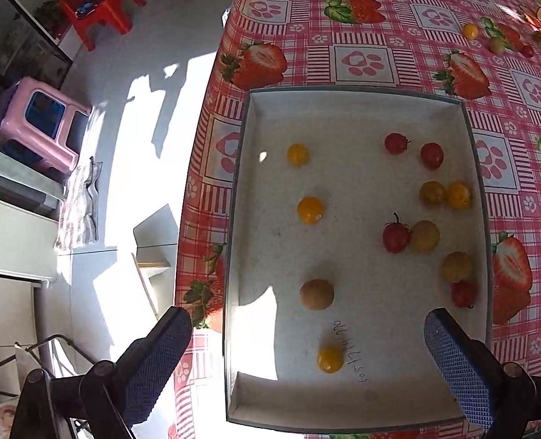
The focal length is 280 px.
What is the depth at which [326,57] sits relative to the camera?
0.28 m

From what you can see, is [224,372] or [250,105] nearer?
[224,372]

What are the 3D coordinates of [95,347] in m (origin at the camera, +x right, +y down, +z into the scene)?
(-0.705, 0.484, 0.862)

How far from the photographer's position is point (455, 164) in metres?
0.22

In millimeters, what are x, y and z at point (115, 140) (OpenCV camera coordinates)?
(-692, -344, 1068)

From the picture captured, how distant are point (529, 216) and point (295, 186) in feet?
0.81

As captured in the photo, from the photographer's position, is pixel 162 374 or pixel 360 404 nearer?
pixel 162 374

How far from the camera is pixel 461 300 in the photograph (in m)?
0.18

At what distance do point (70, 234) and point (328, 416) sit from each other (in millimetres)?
1238

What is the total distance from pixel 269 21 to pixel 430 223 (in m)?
0.33

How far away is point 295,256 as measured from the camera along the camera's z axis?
23.0 cm

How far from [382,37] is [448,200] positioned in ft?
0.75

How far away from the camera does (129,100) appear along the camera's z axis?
1.12 metres

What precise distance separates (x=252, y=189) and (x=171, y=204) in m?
0.74

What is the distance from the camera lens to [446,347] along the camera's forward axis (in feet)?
0.25

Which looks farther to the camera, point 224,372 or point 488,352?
point 224,372

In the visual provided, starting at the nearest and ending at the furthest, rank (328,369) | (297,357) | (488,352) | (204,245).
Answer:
(488,352)
(328,369)
(297,357)
(204,245)

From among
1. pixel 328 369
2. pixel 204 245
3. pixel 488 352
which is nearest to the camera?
pixel 488 352

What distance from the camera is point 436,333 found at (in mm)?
85

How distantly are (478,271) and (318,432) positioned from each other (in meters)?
0.18

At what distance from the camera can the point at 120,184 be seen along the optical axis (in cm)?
99.4

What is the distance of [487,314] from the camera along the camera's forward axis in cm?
16.1

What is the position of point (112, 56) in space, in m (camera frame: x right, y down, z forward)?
(-0.993, -0.980, 1.296)
